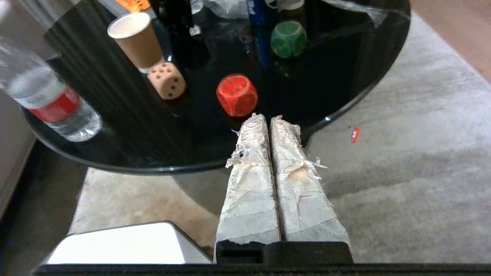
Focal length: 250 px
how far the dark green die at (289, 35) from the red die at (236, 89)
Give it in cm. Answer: roughly 15.4 centimetres
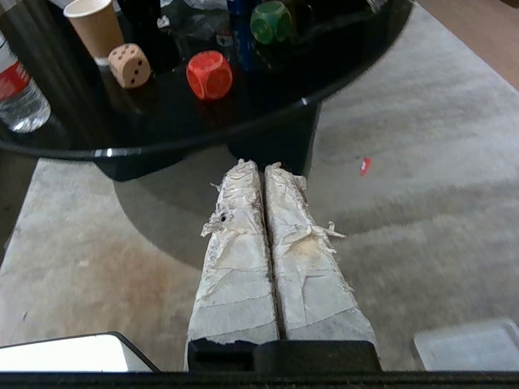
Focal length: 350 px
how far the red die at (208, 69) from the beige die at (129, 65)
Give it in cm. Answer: roughly 14.1 centimetres
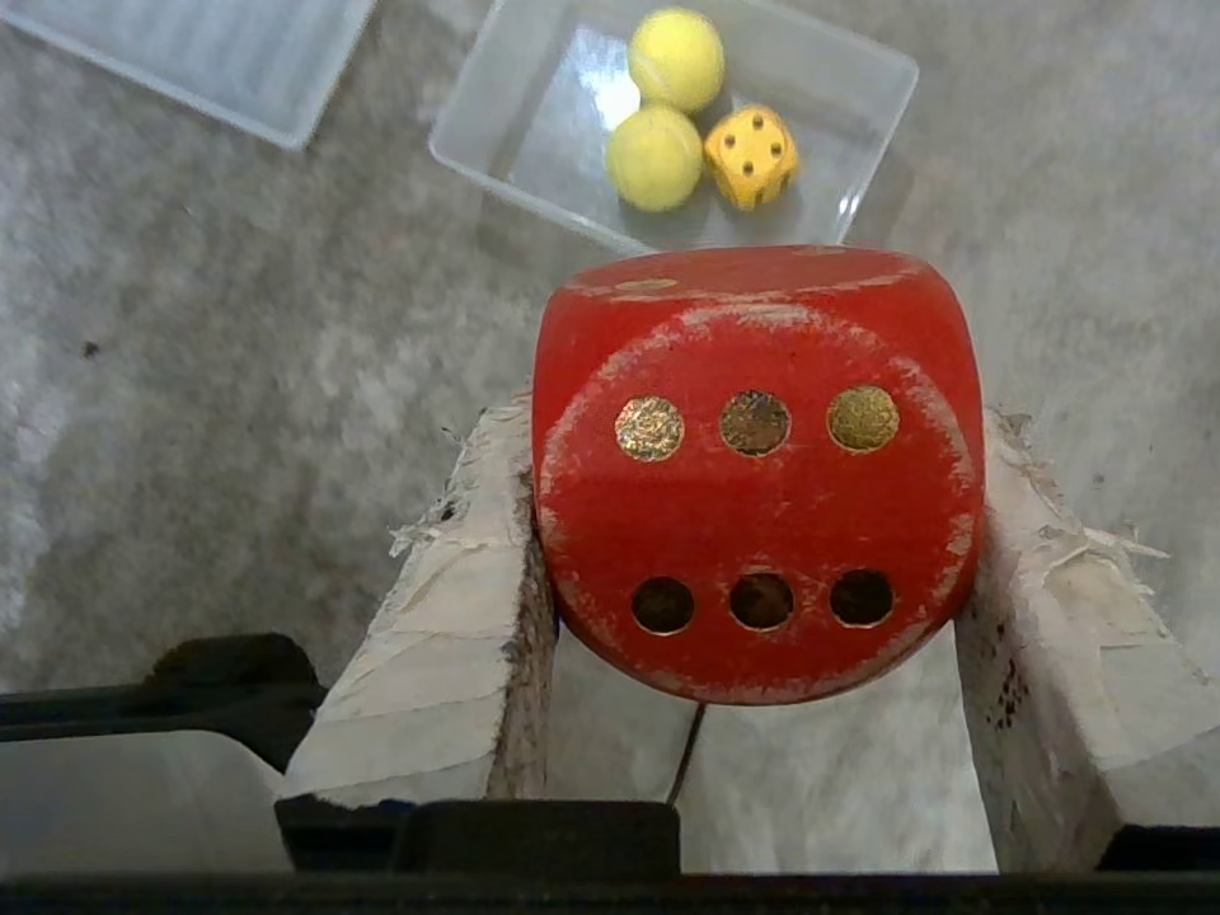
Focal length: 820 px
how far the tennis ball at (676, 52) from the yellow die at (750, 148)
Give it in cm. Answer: roughly 7.9 centimetres
